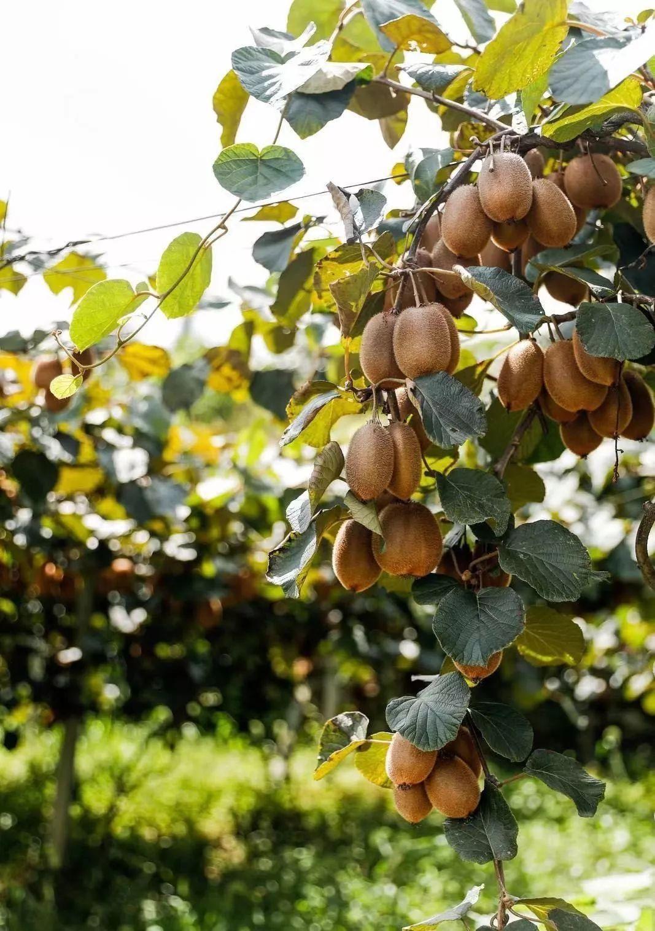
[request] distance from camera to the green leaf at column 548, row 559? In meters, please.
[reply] That's 1.123 meters.
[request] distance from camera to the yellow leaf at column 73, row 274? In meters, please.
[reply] That's 1.830 meters.
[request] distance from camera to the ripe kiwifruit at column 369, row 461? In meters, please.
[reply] That's 1.084 meters.
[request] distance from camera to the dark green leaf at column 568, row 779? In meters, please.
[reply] That's 1.121 meters.
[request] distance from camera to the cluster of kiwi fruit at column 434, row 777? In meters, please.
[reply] That's 1.113 meters.
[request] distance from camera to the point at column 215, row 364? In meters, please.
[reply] That's 2.212 meters.
